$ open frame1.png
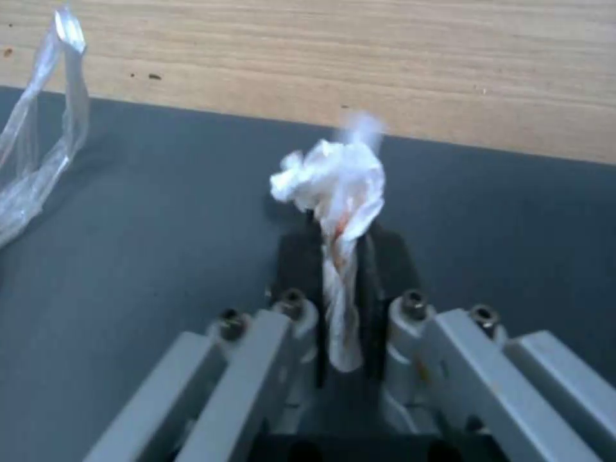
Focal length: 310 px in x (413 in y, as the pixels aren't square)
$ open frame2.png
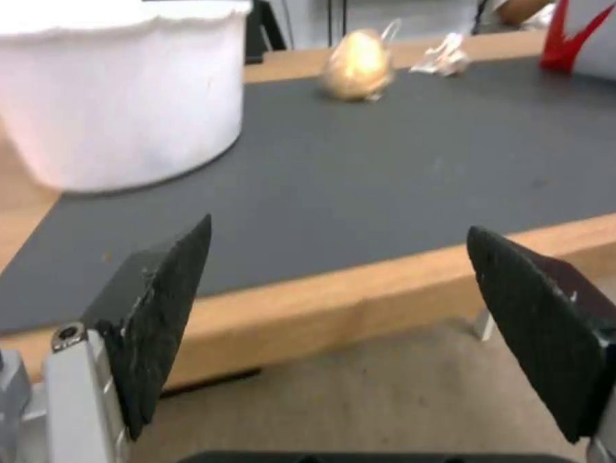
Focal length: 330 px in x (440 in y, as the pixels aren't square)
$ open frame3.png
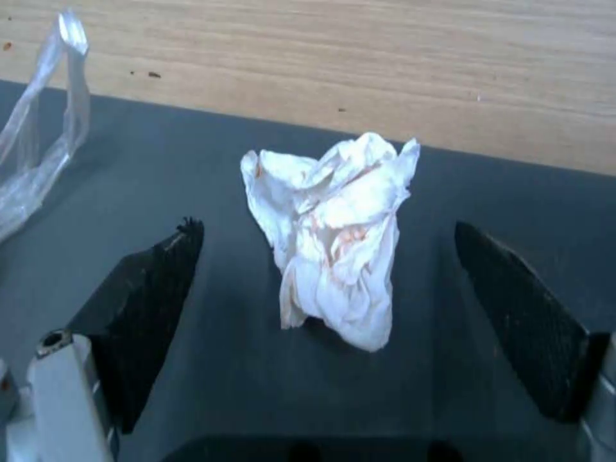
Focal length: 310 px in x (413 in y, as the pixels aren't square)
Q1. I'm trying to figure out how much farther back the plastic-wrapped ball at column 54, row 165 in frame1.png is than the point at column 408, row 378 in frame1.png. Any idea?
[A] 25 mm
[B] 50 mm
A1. B

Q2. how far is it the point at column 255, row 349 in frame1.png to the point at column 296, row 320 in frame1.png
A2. 16 mm

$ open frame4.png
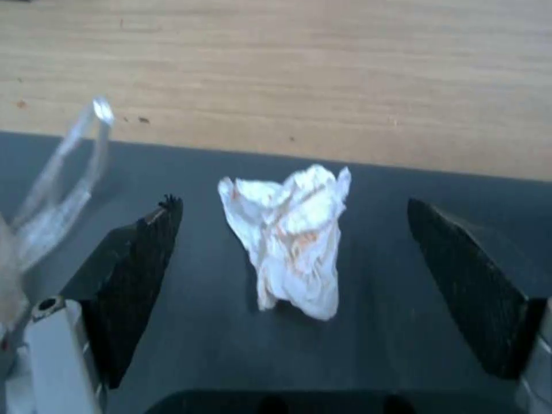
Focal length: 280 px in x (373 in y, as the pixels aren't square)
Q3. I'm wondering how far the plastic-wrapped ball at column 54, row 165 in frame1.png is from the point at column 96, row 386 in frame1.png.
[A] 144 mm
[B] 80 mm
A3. B

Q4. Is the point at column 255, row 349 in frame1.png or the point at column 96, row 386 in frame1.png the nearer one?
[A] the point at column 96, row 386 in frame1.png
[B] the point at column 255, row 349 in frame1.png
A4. B

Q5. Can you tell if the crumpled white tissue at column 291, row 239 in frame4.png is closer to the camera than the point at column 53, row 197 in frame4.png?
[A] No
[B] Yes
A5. B

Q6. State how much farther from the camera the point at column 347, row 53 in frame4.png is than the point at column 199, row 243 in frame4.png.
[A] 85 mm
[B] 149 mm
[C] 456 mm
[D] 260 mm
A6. A

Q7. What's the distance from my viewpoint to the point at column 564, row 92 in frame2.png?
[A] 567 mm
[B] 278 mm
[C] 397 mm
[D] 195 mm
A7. C

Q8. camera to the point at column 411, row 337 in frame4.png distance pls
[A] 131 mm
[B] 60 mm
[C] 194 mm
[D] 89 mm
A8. A

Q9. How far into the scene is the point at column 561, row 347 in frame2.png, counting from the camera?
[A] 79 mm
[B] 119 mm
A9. A

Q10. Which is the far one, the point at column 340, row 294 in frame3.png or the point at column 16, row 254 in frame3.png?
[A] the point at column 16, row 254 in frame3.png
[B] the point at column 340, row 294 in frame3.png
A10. A

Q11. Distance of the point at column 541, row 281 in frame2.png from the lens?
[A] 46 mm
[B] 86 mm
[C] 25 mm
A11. B

